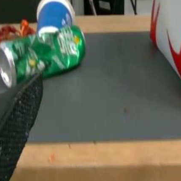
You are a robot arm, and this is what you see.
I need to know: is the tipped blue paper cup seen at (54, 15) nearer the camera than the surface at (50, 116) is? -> No.
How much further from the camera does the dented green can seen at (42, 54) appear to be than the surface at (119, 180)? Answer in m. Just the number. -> 0.148
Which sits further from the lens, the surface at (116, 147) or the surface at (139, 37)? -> surface at (139, 37)
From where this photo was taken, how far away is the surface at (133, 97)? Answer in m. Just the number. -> 0.284
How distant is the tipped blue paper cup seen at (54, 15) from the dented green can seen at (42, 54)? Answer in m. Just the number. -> 0.138
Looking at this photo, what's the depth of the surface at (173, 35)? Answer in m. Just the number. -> 0.304
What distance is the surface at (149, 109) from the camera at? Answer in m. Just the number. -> 0.256
